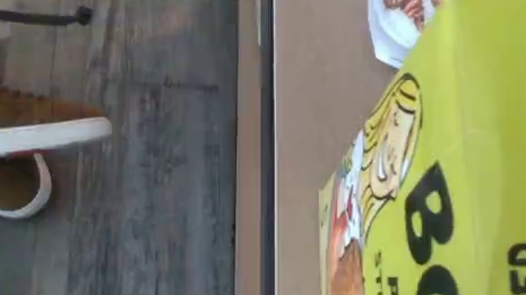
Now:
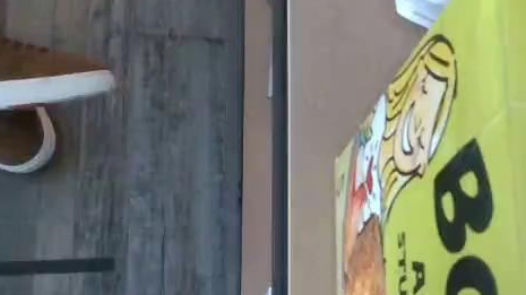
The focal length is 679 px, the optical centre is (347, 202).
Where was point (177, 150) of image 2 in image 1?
[171, 194]
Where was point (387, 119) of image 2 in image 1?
[364, 151]
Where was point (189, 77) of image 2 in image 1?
[183, 123]
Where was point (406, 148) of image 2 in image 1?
[381, 175]
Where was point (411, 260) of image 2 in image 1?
[386, 276]
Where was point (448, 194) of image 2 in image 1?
[417, 213]
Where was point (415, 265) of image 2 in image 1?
[390, 280]
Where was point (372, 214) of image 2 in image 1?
[352, 238]
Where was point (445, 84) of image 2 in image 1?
[412, 116]
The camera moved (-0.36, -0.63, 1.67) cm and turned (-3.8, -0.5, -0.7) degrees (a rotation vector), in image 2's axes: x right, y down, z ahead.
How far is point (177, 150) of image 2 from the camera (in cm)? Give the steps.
In image 1: (171, 194)
Lens distortion: small
Without the rotation = (171, 194) rotated by (3.8, 0.5, 0.7) degrees = (177, 147)
Parallax in y = 147 − 150 = -3 px, too small to triangulate
Estimated depth ≈ 100.4 cm
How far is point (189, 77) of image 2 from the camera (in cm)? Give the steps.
In image 1: (183, 123)
Lens distortion: small
Without the rotation = (183, 123) rotated by (3.8, 0.5, 0.7) degrees = (189, 75)
Parallax in y = 75 − 77 = -2 px, too small to triangulate
Estimated depth ≈ 103.6 cm
